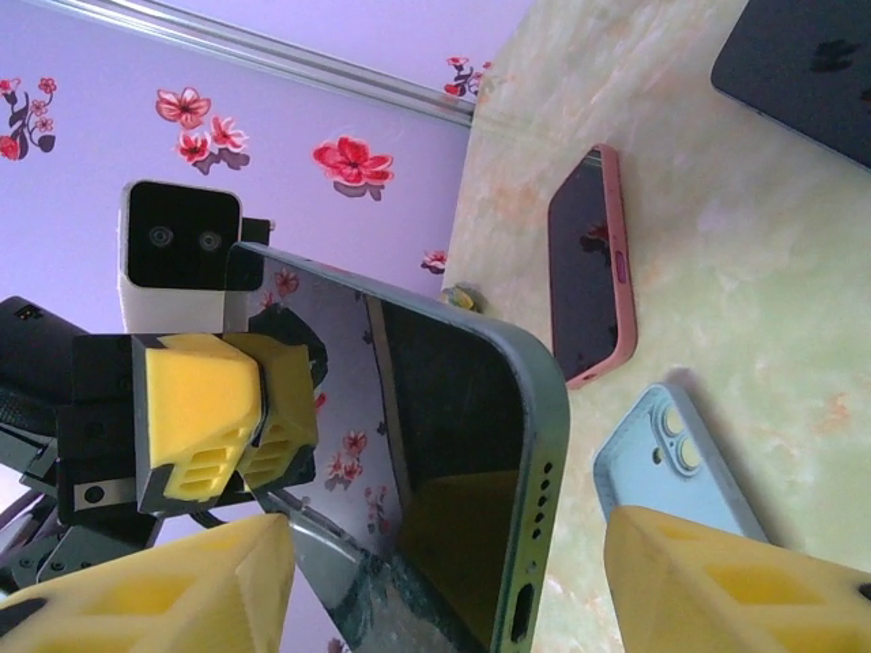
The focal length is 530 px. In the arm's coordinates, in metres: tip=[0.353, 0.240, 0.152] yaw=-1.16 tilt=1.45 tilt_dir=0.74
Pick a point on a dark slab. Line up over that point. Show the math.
Dark slab: at (803, 70)
Going straight down, the gripper lands: right of the image
Error right in the image ≈ 0.063 m (measured in the arm's xy plane; from this camera angle, the point appears left of the landing spot)
Error up in the image ≈ 0.168 m
Image right, in the arm's axes = (cos(yaw), sin(yaw)) = (cos(-1.16), sin(-1.16)) = (0.399, -0.917)
Image up, in the arm's axes = (-sin(yaw), cos(yaw)) = (0.917, 0.399)
Move = error right · image right + error up · image up = 0.063 · (0.399, -0.917) + 0.168 · (0.917, 0.399) = (0.179, 0.009) m
Goal = tip + move = (0.353, 0.240) + (0.179, 0.009) = (0.532, 0.249) m
Length of the move = √(0.179² + 0.009²) = 0.179 m
Lined up before moving (within 0.02 m)? 0.179 ≥ 0.02, so no
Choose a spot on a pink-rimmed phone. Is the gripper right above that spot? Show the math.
Pink-rimmed phone: at (592, 265)
Going straight down, the gripper lands: right of the image
Error right in the image ≈ -0.072 m
Error up in the image ≈ 0.210 m
Image right, in the arm's axes = (cos(yaw), sin(yaw)) = (cos(-1.16), sin(-1.16)) = (0.399, -0.917)
Image up, in the arm's axes = (-sin(yaw), cos(yaw)) = (0.917, 0.399)
Move = error right · image right + error up · image up = -0.072 · (0.399, -0.917) + 0.210 · (0.917, 0.399) = (0.164, 0.150) m
Goal = tip + move = (0.353, 0.240) + (0.164, 0.150) = (0.517, 0.390) m
Length of the move = √(0.164² + 0.150²) = 0.222 m
Lined up (within 0.02 m)? 0.222 ≥ 0.02, so no
